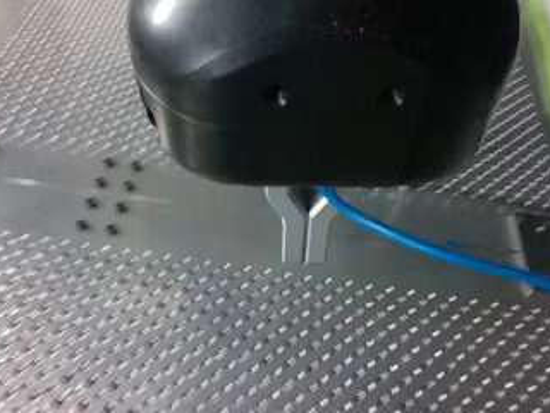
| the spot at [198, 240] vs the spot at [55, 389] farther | spot at [198, 240] |
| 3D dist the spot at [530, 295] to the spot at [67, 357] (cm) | 43 |
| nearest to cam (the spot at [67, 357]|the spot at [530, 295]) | spot at [67, 357] |
